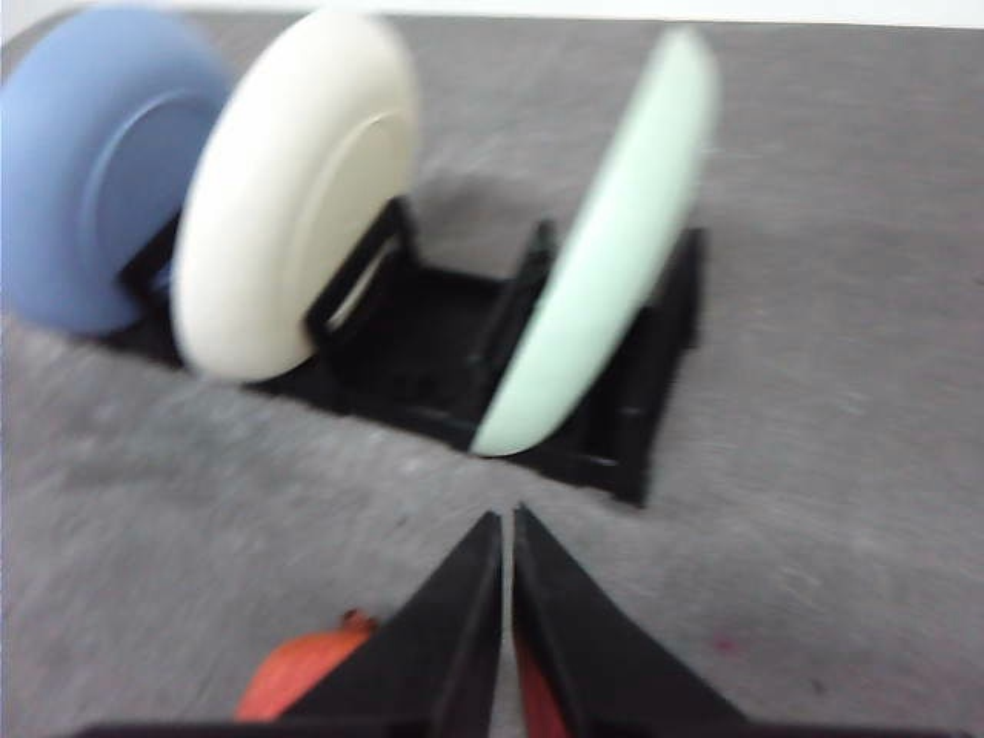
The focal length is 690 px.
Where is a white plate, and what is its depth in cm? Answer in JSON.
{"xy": [309, 149], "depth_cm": 28.5}
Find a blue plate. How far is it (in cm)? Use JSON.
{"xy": [114, 100], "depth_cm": 33.4}
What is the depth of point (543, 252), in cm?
36.9
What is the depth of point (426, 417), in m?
0.367
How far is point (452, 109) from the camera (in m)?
0.592
